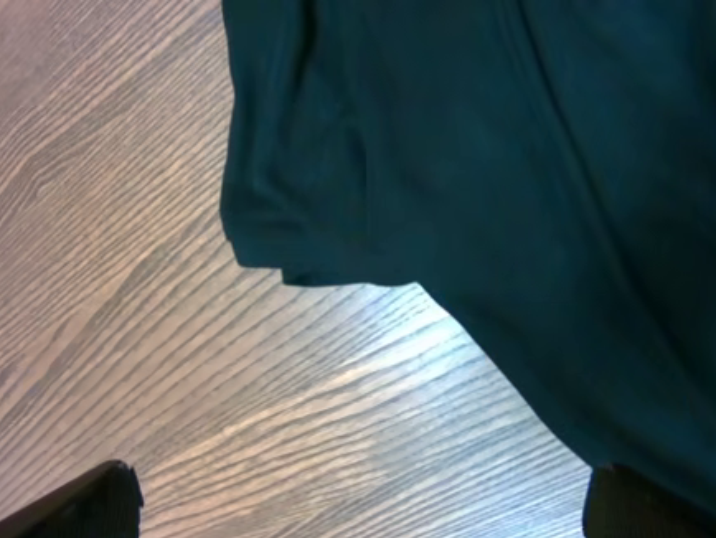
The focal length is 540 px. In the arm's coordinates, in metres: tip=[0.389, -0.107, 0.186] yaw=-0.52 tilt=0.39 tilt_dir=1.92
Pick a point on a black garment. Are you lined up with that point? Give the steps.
Black garment: at (602, 164)
Going straight down, the gripper lands at: (471, 303)
Offset right in the picture ≈ 0.055 m
Offset up in the picture ≈ 0.066 m
Picture right, in the arm's axes = (cos(yaw), sin(yaw)) = (cos(-0.52), sin(-0.52)) = (0.868, -0.497)
Picture up, in the arm's axes = (-sin(yaw), cos(yaw)) = (0.497, 0.868)
Move = offset right × picture right + offset up × picture up = 0.055 × (0.868, -0.497) + 0.066 × (0.497, 0.868) = (0.081, 0.030) m
Goal = tip + move = (0.389, -0.107) + (0.081, 0.030) = (0.470, -0.077) m
Distance to move = √(0.081² + 0.030²) = 0.086 m
Lined up (within 0.02 m)? 0.086 ≥ 0.02, so no
